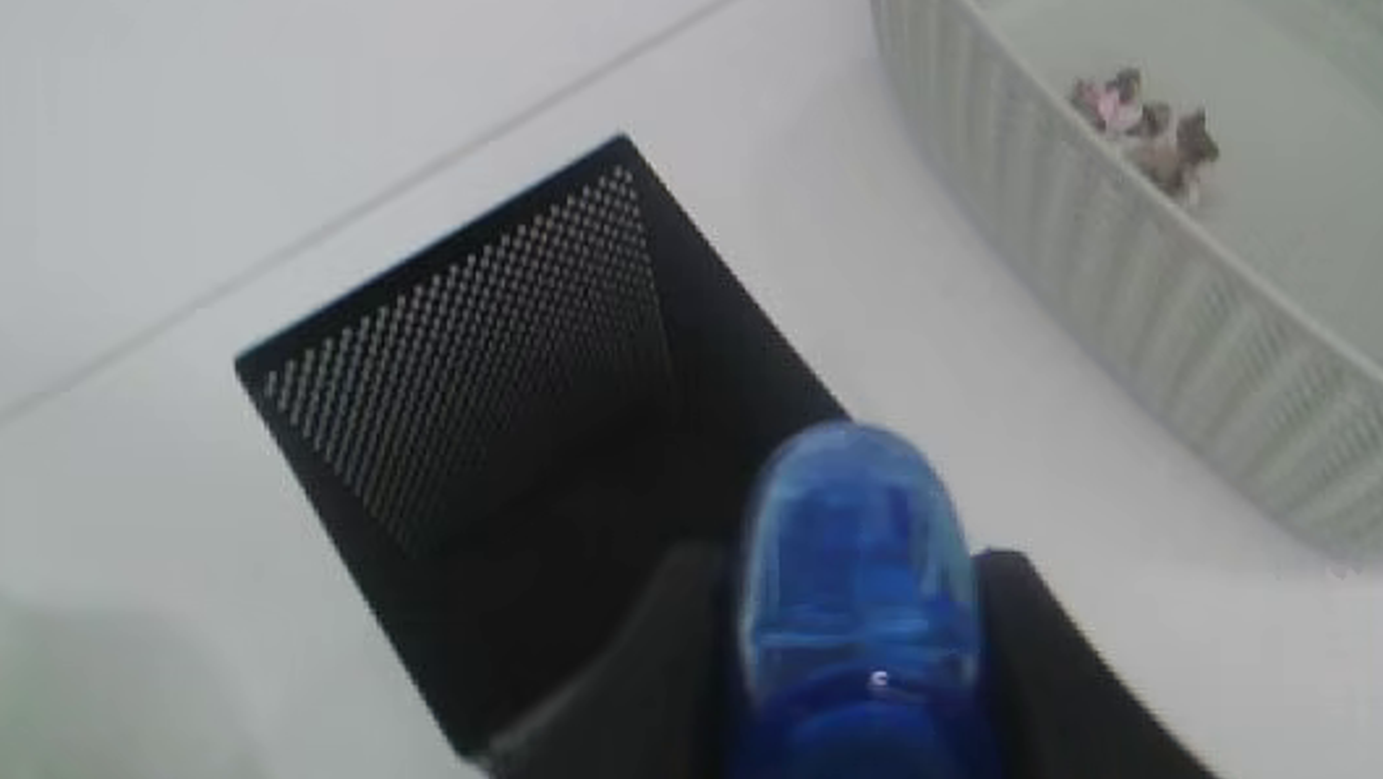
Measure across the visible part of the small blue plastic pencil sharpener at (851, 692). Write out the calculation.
True size ~ 1.7 cm
Endpoints: (737, 691), (978, 695)
Size in pixels = sqrt((978 - 737)**2 + (695 - 691)**2) = 241 px
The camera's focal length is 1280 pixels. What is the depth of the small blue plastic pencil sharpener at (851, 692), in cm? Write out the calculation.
Distance from the camera = focal length * true size / size in pixels = 1280 * 1.7 / 241 = 9.0 cm
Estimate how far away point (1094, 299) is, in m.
0.28
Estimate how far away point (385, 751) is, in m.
0.27
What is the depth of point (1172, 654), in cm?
28.3
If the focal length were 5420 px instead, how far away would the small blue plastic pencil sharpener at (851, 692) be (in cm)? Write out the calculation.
Distance from the camera = focal length * true size / size in pixels = 5420 * 1.7 / 241 = 38.2 cm
